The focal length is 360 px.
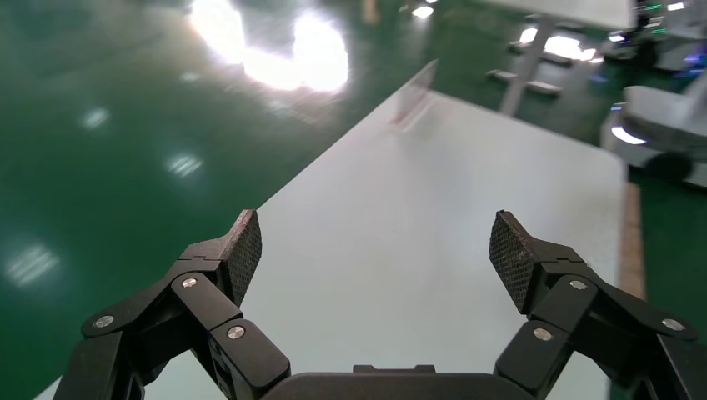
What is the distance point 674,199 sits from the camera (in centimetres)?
183.8

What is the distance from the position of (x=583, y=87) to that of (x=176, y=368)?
3344 mm

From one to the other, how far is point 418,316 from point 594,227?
1.384 ft

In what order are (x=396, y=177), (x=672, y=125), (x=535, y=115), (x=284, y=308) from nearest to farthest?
(x=284, y=308) → (x=396, y=177) → (x=672, y=125) → (x=535, y=115)

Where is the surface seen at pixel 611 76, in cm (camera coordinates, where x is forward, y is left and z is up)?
(303.5, -217.1, 108.4)

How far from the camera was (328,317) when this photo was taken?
1.651 feet

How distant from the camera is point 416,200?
68.0 centimetres

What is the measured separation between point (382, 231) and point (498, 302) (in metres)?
0.214

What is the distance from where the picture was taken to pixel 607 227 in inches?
27.64

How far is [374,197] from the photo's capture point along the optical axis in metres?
0.667

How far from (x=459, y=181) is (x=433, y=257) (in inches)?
8.09

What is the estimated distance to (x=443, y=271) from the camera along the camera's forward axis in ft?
1.915

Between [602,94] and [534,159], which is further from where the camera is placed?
[602,94]

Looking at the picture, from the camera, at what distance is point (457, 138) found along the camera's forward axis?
2.692ft

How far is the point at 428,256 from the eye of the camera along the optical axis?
23.58 inches

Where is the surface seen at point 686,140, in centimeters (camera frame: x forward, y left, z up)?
(177.3, -163.7, 31.6)

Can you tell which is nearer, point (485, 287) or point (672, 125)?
point (485, 287)

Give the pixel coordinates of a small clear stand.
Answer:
[415, 99]
